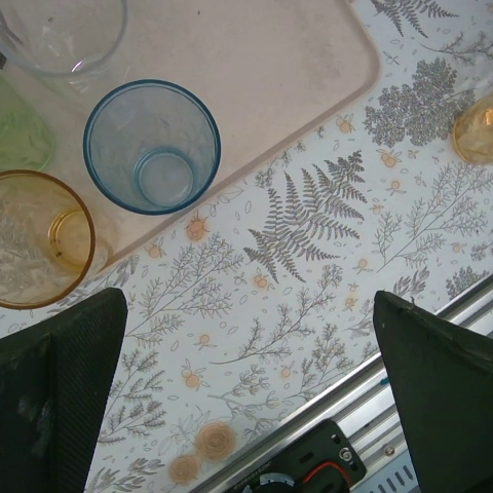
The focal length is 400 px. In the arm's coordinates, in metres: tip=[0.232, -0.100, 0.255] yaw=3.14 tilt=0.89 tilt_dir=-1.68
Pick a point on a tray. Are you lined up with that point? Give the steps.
Tray: at (274, 67)
Where the gripper would land if lowered straight down: (219, 268)
Gap right in the picture ~ 0.054 m
Gap up in the picture ~ 0.199 m
Picture right, in the arm's axes = (cos(yaw), sin(yaw)) = (cos(3.14), sin(3.14)) = (-1.000, 0.002)
Picture up, in the arm's axes = (-sin(yaw), cos(yaw)) = (-0.002, -1.000)
Move = gap right * picture right + gap up * picture up = 0.054 * (-1.000, 0.002) + 0.199 * (-0.002, -1.000) = (-0.054, -0.199) m
Target = tip + move = (0.232, -0.100) + (-0.054, -0.199) = (0.178, -0.299) m
Distance to move = sqrt((-0.054)**2 + (-0.199)**2) = 0.206 m
Lined up (within 0.02 m)? 0.206 >= 0.02, so no
